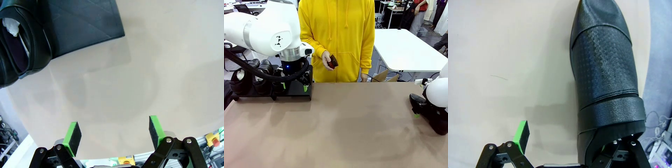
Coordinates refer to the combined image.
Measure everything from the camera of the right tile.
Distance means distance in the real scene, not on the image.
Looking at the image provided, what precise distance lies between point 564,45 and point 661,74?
155.0 centimetres

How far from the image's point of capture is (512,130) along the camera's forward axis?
0.640ft

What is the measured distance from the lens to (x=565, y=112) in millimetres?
191

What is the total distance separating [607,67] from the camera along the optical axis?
0.12m

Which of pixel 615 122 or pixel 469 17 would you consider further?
pixel 469 17

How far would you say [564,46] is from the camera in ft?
0.55

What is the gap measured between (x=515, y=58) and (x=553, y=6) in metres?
0.09

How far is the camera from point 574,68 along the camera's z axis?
157mm

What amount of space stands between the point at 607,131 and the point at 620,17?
5.25 inches

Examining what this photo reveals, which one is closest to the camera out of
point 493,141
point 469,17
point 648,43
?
point 469,17

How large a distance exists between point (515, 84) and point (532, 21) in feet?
0.30

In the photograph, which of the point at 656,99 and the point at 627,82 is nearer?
the point at 627,82

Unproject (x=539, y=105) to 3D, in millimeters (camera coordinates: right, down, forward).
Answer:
(-30, 28, 186)

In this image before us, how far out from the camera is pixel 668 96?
1215 millimetres

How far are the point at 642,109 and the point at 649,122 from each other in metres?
1.63

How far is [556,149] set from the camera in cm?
20.9

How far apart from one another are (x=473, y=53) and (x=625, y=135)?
8.72 inches

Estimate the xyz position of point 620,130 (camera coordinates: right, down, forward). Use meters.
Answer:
(0.051, 0.036, 0.093)

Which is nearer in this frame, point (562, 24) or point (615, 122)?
point (615, 122)

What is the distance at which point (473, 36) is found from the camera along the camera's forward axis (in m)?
0.15

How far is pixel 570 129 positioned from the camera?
199 mm

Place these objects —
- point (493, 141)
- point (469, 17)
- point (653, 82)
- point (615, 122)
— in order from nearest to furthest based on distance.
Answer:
1. point (615, 122)
2. point (469, 17)
3. point (493, 141)
4. point (653, 82)

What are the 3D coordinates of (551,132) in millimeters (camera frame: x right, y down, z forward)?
(-13, 75, 199)
